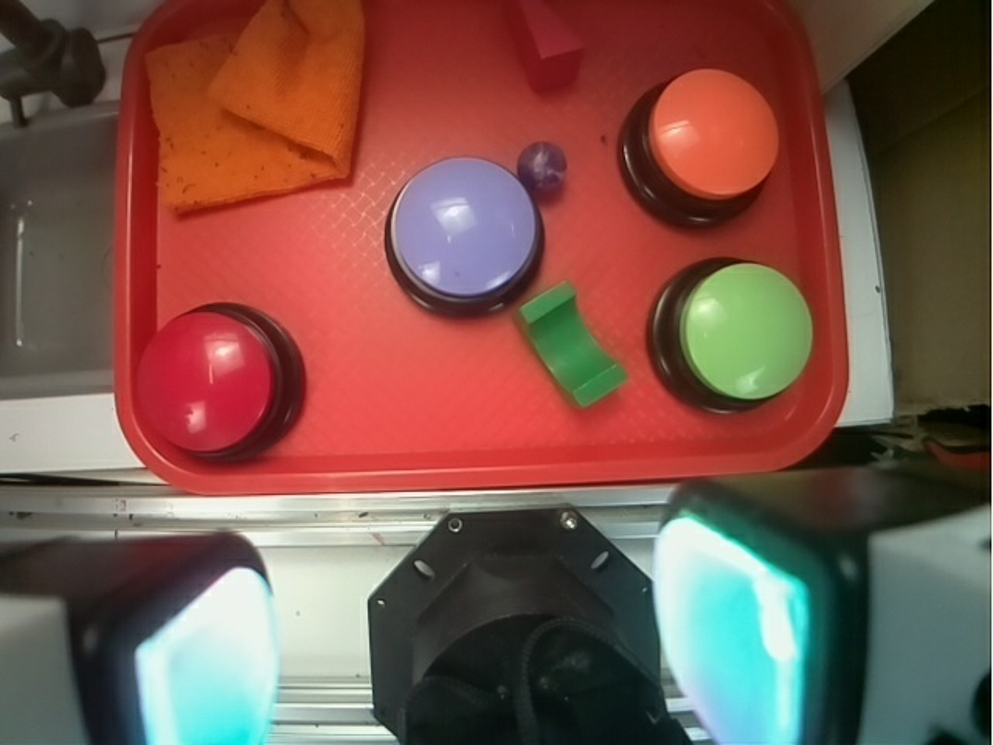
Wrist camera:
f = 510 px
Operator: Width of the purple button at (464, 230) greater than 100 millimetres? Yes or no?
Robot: no
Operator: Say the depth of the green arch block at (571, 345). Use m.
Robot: It's roughly 0.281 metres from the lens.
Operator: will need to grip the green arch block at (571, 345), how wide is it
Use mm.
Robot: Around 31 millimetres, I'd say.
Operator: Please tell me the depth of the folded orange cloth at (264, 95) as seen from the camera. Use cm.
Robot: About 27.5 centimetres.
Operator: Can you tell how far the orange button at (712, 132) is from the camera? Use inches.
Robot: Its depth is about 10.2 inches.
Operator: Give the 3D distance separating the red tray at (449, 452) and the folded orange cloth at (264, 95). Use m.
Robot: That's roughly 0.224 metres.
